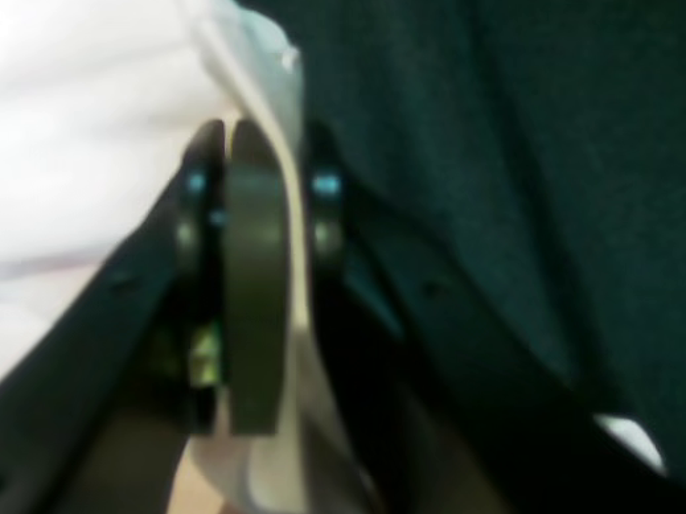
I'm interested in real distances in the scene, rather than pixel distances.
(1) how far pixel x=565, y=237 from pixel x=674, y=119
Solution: I'd say 3.4 centimeters.
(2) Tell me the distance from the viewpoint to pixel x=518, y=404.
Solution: Somewhere near 6.9 centimeters.
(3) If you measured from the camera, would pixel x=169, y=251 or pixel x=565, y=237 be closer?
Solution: It's pixel x=169, y=251.
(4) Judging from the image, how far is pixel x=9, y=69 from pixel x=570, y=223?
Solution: About 12.2 centimeters.
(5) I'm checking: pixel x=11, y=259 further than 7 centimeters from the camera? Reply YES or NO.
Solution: YES
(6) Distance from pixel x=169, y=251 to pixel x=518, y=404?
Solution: roughly 4.4 centimeters
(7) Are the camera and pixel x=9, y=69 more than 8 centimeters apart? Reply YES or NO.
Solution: YES
